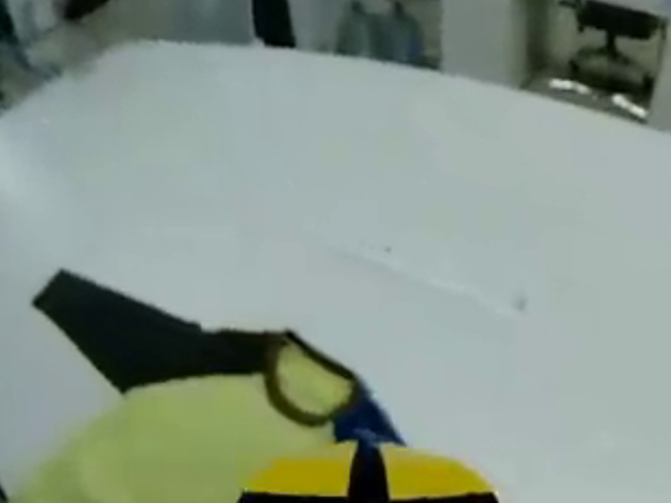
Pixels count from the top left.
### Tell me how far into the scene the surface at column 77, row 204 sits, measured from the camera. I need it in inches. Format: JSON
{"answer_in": 33.8}

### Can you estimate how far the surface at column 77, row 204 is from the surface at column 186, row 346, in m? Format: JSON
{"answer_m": 0.501}

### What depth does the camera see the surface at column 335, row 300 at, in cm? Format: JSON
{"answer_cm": 60.0}

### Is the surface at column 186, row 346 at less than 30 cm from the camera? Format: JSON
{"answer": false}

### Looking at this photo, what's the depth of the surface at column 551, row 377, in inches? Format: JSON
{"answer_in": 18.6}

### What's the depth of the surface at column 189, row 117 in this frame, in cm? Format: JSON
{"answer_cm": 106.5}

